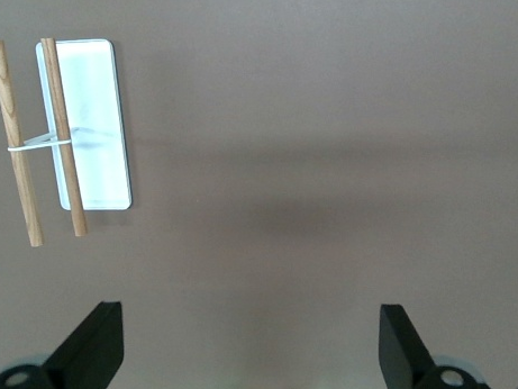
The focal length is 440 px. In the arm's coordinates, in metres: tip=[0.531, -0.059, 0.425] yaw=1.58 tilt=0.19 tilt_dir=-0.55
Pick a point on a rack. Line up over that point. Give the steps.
Rack: pixel (62, 137)
Going straight down, the gripper lands at: (306, 111)
Error right in the picture ≈ -0.284 m
Error up in the picture ≈ -0.012 m
Picture right, in the arm's axes = (cos(yaw), sin(yaw)) = (cos(1.58), sin(1.58)) = (-0.009, 1.000)
Picture up, in the arm's axes = (-sin(yaw), cos(yaw)) = (-1.000, -0.009)
Move = error right × picture right + error up × picture up = -0.284 × (-0.009, 1.000) + (-0.012) × (-1.000, -0.009) = (0.015, -0.284) m
Target = tip + move = (0.531, -0.059) + (0.015, -0.284) = (0.546, -0.343) m
Distance to move = √(0.015² + (-0.284)²) = 0.284 m
Lined up before the move (within 0.02 m)? 0.284 ≥ 0.02, so no
